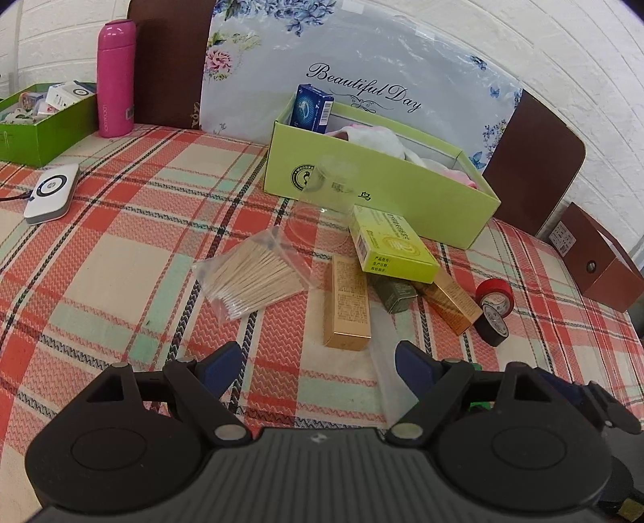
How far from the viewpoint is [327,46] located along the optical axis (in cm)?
33.0

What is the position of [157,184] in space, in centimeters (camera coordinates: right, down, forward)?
(-18.5, -10.3, 30.0)

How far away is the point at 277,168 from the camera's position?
1.023 ft

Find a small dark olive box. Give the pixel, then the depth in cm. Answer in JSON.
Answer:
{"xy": [393, 296], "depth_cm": 26.1}

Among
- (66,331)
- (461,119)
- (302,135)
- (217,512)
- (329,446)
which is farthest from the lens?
(461,119)

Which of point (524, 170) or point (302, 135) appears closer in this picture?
point (302, 135)

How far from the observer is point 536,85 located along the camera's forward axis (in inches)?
13.07

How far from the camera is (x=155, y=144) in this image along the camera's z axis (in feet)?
1.19

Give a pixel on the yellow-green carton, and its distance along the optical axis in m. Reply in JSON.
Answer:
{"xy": [391, 246], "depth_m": 0.253}

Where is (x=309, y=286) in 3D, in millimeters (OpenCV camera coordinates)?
(-8, 12, 265)

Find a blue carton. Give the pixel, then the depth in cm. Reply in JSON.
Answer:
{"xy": [312, 109], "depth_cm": 33.9}

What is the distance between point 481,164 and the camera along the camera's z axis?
17.19 inches

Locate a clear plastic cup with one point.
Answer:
(328, 197)

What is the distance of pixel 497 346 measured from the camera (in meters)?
0.28

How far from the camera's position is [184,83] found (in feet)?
1.21

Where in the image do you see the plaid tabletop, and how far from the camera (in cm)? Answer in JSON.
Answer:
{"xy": [101, 258], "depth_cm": 21.6}

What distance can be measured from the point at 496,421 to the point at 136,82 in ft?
1.92

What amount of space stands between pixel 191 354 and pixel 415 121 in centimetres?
43.1

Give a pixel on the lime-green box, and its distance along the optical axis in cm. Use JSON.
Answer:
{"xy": [403, 189], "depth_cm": 31.6}

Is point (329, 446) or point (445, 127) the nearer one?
point (329, 446)

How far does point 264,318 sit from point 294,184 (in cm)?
16.4

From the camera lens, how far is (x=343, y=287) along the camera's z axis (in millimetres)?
245

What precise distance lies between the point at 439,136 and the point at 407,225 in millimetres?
214
